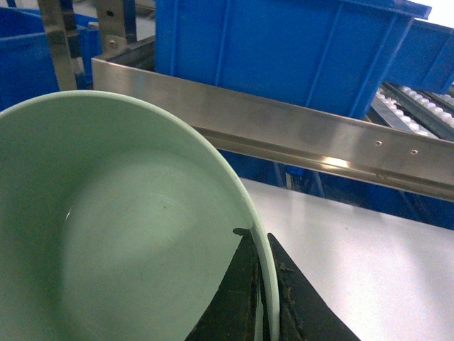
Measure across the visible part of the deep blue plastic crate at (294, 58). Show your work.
Physical size ≈ 33.7 cm
Edge pixels: (155, 58), (393, 58)
Size in the image = 393 − 155 = 238 px
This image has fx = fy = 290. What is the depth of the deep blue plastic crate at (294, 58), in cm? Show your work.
Distance from the camera = focal length × physical size ÷ size in the image = 290 × 33.7 ÷ 238 = 41.1 cm
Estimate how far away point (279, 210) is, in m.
0.512
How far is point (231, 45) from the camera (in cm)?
39.5
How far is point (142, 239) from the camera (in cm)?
12.1
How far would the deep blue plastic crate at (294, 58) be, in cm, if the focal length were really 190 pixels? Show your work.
Distance from the camera = focal length × physical size ÷ size in the image = 190 × 33.7 ÷ 238 = 26.9 cm
